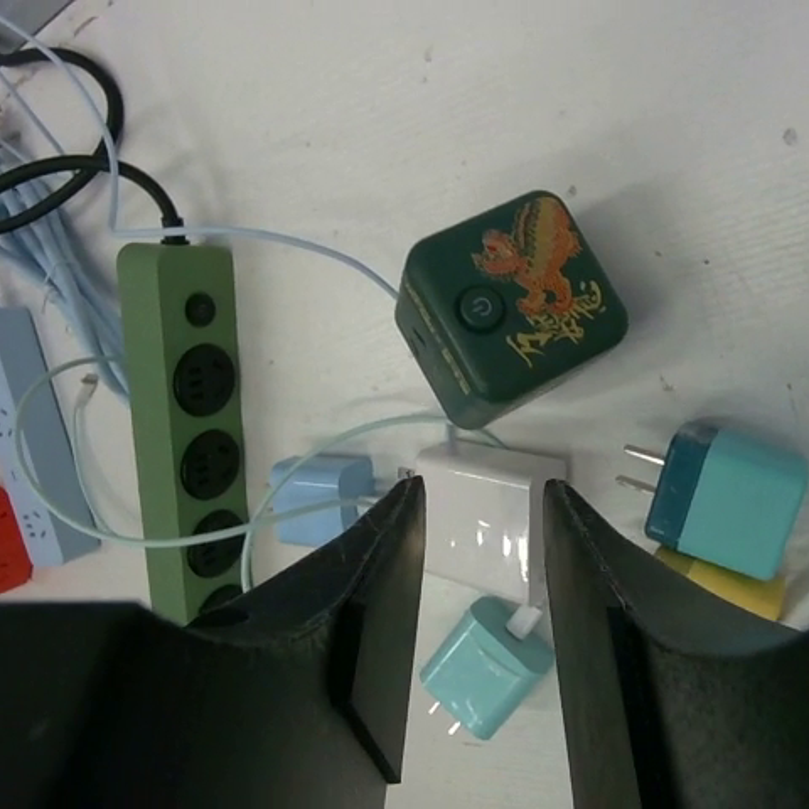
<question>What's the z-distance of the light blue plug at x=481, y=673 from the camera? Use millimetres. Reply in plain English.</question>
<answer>The distance between the lens and the light blue plug at x=481, y=673 is 278 mm.</answer>
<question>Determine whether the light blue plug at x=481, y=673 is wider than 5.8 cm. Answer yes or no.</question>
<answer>No</answer>
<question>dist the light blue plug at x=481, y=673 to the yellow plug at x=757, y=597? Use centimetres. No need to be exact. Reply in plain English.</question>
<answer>A straight line from the light blue plug at x=481, y=673 to the yellow plug at x=757, y=597 would be 12 cm long.</answer>
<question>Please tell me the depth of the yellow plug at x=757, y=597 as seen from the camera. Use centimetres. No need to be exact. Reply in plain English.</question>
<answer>The distance between the lens and the yellow plug at x=757, y=597 is 22 cm.</answer>
